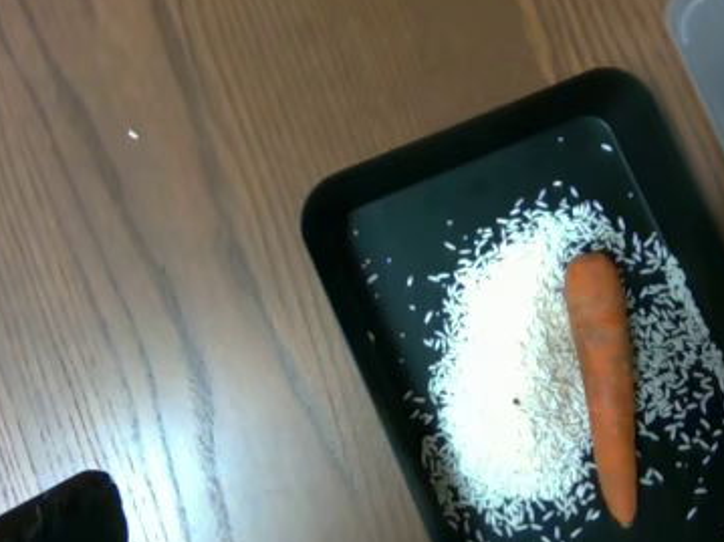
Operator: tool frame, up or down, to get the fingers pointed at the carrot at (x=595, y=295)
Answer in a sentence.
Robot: You'd move down.
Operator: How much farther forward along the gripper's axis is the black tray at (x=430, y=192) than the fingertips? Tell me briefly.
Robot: Around 10.5 inches forward.
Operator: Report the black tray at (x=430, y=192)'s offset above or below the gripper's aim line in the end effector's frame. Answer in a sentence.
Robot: Shift 1.7 inches down.
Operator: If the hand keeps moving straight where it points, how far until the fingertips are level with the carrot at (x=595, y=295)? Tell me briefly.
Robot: Looks like 8.5 inches.
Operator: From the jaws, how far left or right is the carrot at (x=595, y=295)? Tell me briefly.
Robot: 3.3 inches to the right, more or less.
